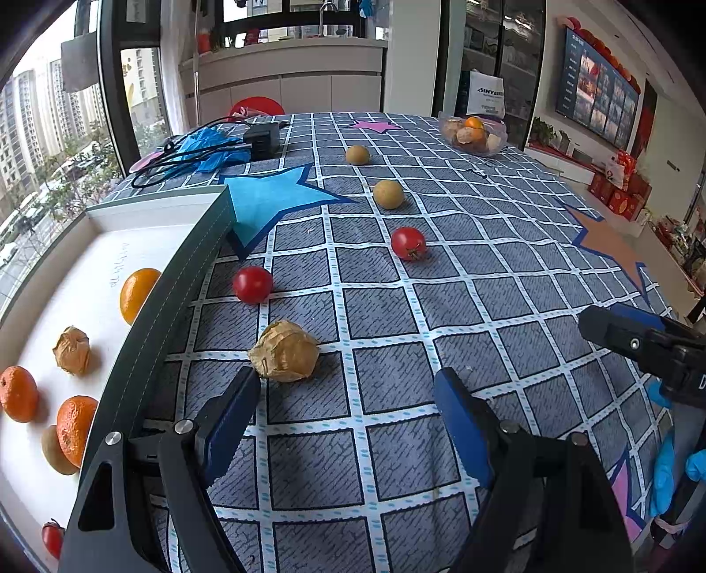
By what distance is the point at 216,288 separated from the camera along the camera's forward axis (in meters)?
0.16

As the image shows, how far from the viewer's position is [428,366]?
125 millimetres

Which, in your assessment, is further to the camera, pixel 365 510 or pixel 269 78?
pixel 269 78

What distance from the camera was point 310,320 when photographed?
5.66 inches

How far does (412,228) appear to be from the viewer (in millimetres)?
172

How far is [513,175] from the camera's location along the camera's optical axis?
314 millimetres

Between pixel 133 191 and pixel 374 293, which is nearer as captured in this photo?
pixel 374 293

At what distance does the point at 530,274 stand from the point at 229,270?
21.8 cm

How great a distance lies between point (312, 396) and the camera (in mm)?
115

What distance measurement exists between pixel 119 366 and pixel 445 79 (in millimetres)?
1736

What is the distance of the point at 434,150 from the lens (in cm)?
34.8

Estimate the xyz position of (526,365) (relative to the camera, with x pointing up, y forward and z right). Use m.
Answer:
(-0.036, 0.123, 0.099)

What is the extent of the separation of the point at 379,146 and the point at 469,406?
1.191ft

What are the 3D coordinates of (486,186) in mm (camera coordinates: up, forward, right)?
(136, 271, 166)

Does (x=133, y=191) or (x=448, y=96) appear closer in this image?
(x=133, y=191)

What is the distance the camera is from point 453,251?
18.5 centimetres

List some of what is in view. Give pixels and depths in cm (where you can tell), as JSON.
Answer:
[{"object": "blue plastic bag", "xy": [209, 159], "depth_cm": 27.4}, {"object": "tomato", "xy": [53, 537]}, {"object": "papery husked fruit", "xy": [284, 351], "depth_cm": 10.8}, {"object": "white tray", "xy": [145, 212], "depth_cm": 19.4}]

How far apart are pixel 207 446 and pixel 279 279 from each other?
0.12 metres
